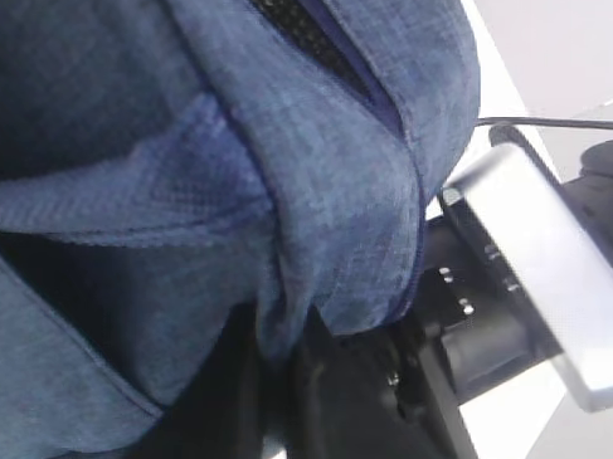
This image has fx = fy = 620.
Calculate the end-effector-frame translation, excluding approach, that aligns the gripper with the bag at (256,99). A rough figure will do.
0 cm left and 5 cm up.
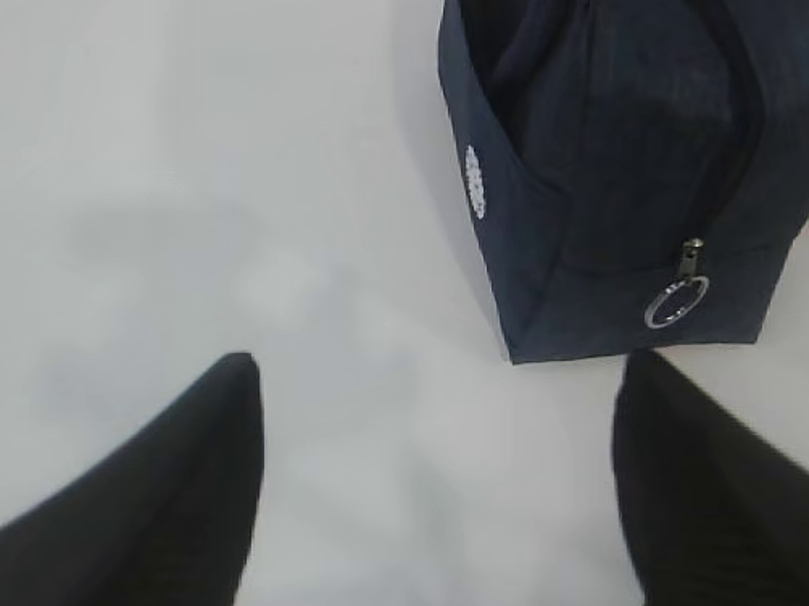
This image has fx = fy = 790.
Calculate the end-effector-frame translation, excluding approach, that aligns the gripper with the bag at (671,45). A rough figure will do.
8 cm right and 3 cm up.
